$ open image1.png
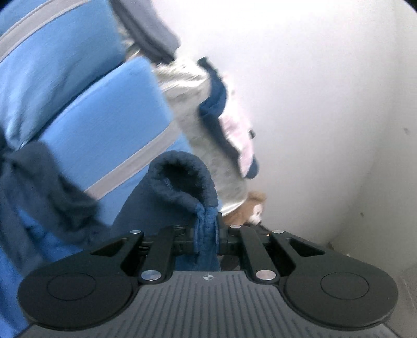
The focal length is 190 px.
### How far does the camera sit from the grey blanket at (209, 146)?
24.5 in

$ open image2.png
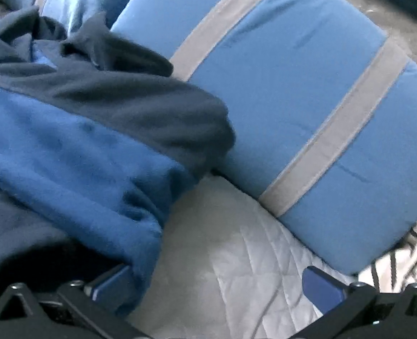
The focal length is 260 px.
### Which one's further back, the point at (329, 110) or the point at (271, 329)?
The point at (329, 110)

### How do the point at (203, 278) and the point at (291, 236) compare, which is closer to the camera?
The point at (203, 278)

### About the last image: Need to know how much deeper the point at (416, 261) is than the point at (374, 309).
7.5 in

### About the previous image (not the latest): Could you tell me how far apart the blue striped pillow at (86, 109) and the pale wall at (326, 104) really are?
40.1 in

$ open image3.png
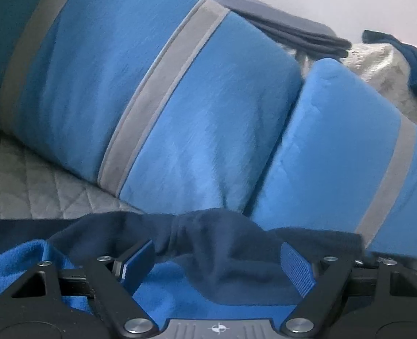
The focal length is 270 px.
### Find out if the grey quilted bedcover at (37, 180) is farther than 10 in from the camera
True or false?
True

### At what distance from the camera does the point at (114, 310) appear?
2.6 in

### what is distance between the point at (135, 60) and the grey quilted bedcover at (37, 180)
8.6 in

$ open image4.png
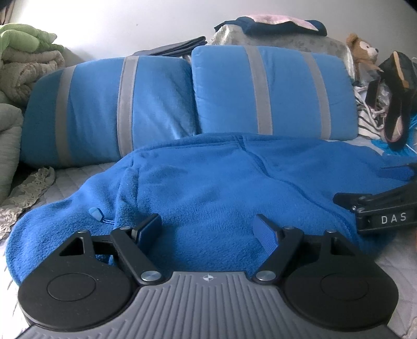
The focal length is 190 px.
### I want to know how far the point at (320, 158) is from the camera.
11.0 in

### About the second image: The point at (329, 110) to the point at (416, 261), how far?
9.3 in

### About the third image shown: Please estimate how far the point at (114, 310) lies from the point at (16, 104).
15.7 in

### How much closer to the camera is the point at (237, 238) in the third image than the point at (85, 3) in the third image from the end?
2.3 in

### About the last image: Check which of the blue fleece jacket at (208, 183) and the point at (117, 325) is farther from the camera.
The blue fleece jacket at (208, 183)

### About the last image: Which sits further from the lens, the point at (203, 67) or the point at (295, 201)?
The point at (203, 67)

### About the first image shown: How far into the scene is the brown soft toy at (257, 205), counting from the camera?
41.2 in

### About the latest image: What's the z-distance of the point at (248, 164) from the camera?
10.8 in

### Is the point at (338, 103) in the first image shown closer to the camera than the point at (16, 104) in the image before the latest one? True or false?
False

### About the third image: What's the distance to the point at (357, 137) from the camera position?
14.7 in

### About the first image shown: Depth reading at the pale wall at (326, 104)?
32.6 in

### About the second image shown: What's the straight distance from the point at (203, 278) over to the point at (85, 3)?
18.7 in

